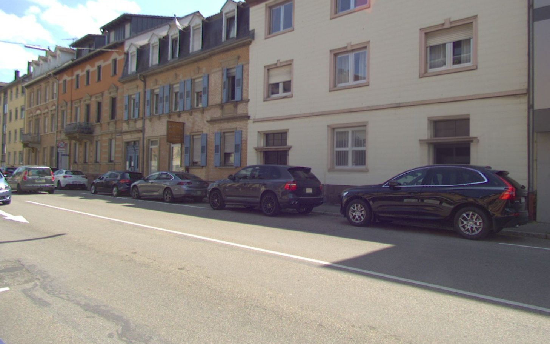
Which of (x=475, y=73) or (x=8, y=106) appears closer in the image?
(x=475, y=73)

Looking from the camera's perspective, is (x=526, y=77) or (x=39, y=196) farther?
(x=39, y=196)

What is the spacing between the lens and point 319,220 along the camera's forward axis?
1181 cm

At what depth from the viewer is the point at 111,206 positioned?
15470 millimetres

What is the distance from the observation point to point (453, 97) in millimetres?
12050

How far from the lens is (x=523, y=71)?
35.2ft

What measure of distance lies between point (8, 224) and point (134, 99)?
1898 cm

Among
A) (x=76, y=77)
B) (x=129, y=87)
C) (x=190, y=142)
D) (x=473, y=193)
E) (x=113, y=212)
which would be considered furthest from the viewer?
(x=76, y=77)

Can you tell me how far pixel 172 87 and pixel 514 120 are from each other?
64.6ft

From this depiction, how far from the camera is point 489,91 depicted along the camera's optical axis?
11.3 metres

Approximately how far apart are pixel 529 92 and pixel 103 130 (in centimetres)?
2973

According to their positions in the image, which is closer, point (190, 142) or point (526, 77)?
point (526, 77)

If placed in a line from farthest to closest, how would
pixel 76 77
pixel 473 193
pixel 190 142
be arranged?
pixel 76 77 → pixel 190 142 → pixel 473 193

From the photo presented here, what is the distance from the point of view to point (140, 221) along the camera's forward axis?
1116 cm

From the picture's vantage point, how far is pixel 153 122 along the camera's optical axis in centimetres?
2581

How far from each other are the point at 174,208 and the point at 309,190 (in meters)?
6.01

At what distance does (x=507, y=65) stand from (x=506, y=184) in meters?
5.06

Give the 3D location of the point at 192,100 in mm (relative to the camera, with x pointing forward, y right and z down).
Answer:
(22714, -4938, -4190)

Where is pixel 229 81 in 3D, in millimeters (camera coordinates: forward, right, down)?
(20880, -2488, -4884)

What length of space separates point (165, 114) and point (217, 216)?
14.0 meters

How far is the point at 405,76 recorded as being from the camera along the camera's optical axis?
13.2 metres

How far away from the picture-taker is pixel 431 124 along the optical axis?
12818 mm

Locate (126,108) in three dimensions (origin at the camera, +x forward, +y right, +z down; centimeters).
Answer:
(2824, -1099, -463)
